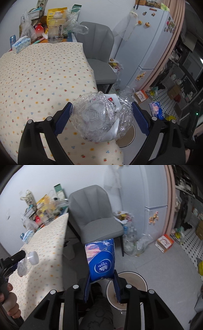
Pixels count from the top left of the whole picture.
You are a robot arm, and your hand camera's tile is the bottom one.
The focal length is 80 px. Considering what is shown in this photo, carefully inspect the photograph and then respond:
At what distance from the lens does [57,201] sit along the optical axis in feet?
1.52

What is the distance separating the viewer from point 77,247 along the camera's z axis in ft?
4.51

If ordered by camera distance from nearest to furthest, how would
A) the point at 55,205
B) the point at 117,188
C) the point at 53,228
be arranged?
the point at 53,228, the point at 55,205, the point at 117,188

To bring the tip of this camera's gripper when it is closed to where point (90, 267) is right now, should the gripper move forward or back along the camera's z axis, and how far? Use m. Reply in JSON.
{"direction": "back", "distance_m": 0.020}

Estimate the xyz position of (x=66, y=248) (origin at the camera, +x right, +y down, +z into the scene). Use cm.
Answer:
(-52.8, -5.2, 110.5)

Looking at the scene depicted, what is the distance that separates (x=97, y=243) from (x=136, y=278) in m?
0.43

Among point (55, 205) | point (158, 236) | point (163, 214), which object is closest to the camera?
point (55, 205)

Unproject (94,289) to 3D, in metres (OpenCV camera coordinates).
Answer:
(-0.072, 0.390, 0.754)

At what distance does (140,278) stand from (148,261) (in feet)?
1.93

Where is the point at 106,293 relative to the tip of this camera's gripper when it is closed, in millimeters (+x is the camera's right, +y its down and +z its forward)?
(27, 203, 276)

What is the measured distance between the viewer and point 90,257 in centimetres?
12.0

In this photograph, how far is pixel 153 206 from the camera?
580mm

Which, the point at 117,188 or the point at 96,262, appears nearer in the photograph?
the point at 96,262

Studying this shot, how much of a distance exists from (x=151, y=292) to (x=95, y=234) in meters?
0.71

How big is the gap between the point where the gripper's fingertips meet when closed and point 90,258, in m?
0.03

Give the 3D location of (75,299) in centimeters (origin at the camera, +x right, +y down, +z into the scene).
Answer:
(-2.4, 4.4, 6.0)

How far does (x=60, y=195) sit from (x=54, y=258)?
893 millimetres

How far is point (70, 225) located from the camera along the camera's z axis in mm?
981

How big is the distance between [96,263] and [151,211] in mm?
862

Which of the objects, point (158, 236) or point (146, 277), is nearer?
point (146, 277)

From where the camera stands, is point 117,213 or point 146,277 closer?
point 146,277

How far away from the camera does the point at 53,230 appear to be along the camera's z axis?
1.243 feet

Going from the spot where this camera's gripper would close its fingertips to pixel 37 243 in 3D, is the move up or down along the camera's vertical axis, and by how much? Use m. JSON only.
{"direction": "up", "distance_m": 0.089}

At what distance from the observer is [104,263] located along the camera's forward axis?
4.25 inches

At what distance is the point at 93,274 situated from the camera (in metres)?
0.10

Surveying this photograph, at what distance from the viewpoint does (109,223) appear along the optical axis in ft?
2.64

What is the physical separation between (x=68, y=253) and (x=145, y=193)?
1289 millimetres
